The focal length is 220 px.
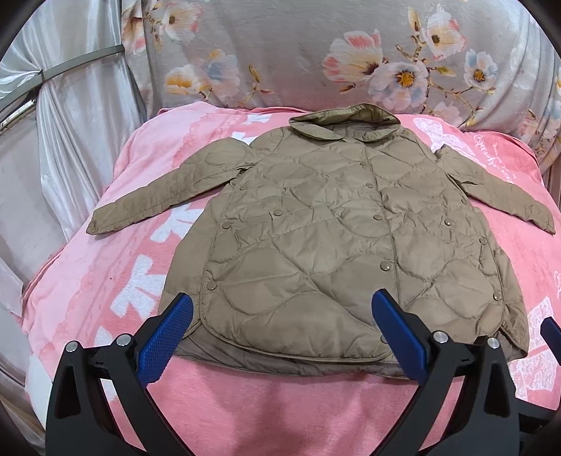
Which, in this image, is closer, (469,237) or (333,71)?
(469,237)

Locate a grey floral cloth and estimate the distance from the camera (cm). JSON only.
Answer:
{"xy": [316, 50], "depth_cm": 45.5}

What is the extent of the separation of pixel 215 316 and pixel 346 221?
0.20m

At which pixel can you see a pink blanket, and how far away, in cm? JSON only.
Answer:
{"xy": [245, 406], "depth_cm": 17.0}

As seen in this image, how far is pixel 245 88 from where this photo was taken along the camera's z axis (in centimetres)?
62.1

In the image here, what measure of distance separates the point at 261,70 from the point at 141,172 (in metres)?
0.47

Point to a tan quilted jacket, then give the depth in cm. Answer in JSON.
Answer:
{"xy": [327, 239], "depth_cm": 26.9}

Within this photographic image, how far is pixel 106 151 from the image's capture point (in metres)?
0.50

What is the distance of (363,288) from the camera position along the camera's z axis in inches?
8.45

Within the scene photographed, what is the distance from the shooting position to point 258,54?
50.0cm

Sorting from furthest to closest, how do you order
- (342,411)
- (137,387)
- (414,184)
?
(414,184) > (342,411) > (137,387)

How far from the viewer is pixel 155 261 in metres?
0.31

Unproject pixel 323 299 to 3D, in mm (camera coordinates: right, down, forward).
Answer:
(43, 73, 212)

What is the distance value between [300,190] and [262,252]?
0.444 ft

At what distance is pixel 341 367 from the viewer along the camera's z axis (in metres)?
0.17

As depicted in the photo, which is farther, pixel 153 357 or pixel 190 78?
pixel 190 78

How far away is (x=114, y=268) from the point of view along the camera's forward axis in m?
0.31

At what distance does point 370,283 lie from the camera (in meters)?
0.22

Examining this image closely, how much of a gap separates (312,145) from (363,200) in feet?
0.72

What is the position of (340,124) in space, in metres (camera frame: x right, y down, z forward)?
(0.159, -0.273, 0.519)
